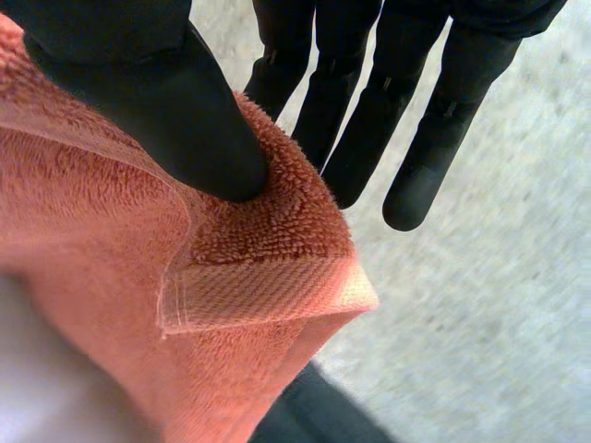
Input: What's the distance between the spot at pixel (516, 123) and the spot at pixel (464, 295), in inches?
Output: 11.6 inches.
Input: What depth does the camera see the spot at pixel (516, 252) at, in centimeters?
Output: 60.0 centimeters.
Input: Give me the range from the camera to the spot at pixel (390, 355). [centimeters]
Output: 65.2 centimeters.
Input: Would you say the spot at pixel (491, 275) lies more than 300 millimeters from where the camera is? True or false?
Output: True.
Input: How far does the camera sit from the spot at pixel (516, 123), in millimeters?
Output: 578 millimeters.
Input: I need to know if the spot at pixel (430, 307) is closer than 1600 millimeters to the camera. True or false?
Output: True.
